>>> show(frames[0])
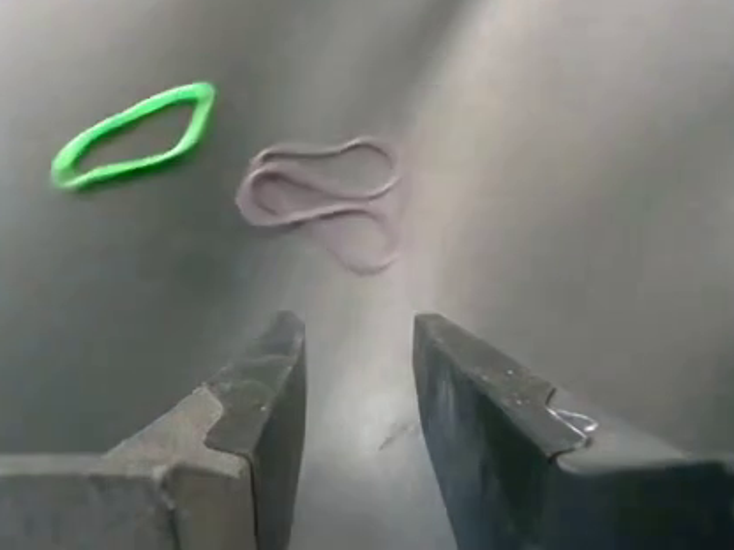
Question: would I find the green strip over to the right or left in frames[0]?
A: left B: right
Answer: A: left

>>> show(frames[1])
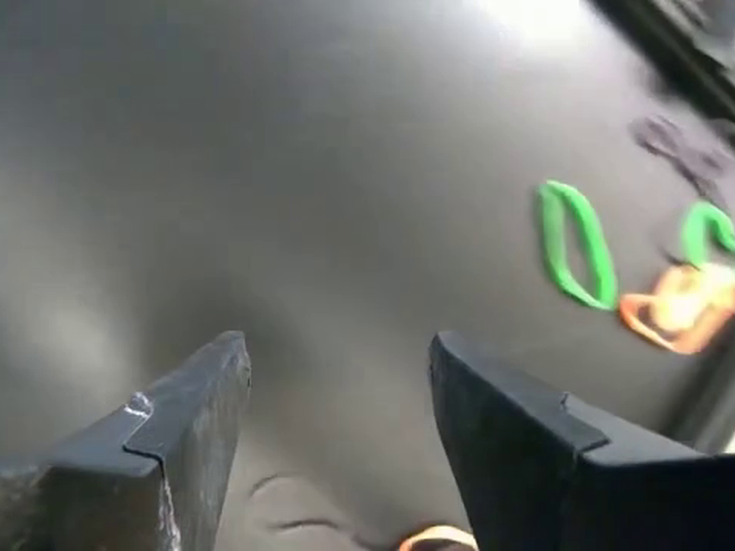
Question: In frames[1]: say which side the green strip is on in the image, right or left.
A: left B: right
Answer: B: right

